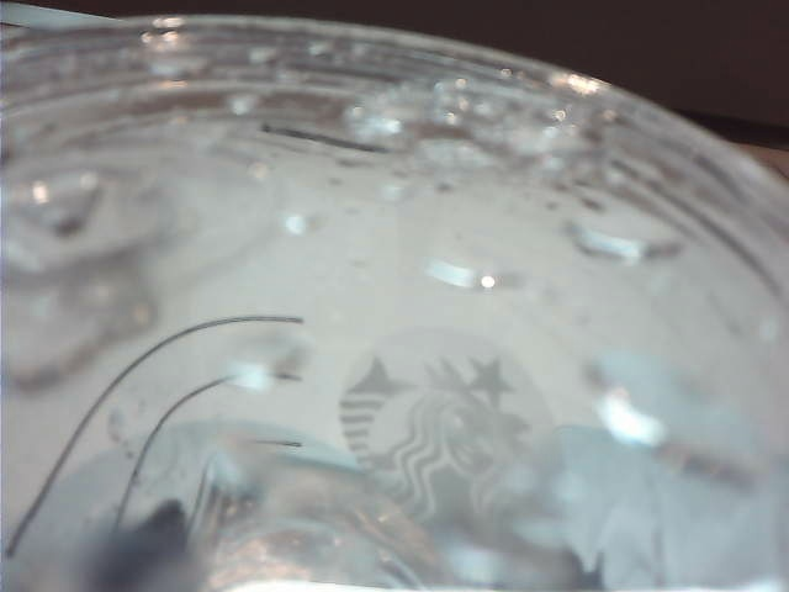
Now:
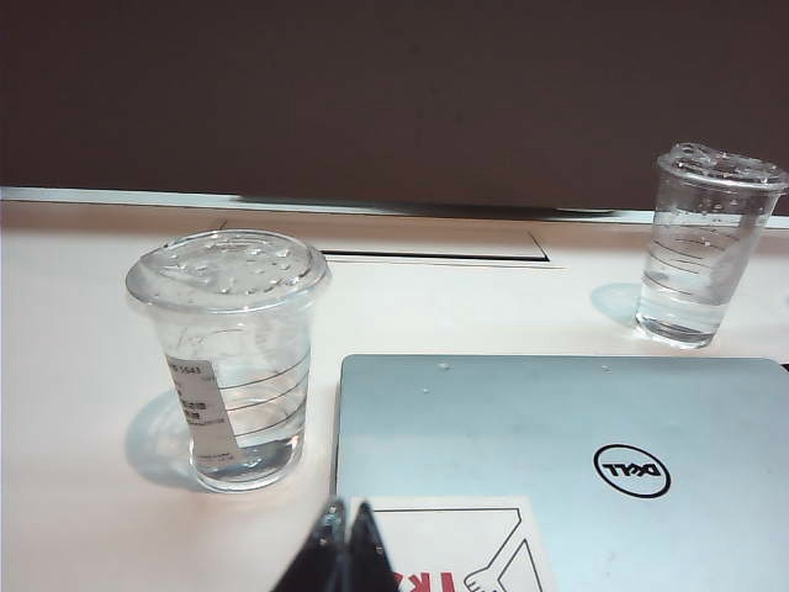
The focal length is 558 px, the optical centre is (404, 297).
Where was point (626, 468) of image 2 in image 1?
out of view
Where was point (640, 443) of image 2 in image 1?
out of view
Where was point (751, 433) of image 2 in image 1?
out of view
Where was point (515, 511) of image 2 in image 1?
out of view
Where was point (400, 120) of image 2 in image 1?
out of view
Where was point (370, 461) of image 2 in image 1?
out of view
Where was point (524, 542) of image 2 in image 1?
out of view
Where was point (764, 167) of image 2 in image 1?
out of view
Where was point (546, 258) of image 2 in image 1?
out of view
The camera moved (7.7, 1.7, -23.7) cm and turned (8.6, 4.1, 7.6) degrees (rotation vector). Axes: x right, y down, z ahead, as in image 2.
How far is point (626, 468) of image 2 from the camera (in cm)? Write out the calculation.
Match in image 1: out of view, so can't triangulate
Depth by eye ≈ 31.5 cm
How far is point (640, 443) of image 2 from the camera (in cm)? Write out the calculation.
Match in image 1: out of view, so can't triangulate
Depth by eye ≈ 33.4 cm
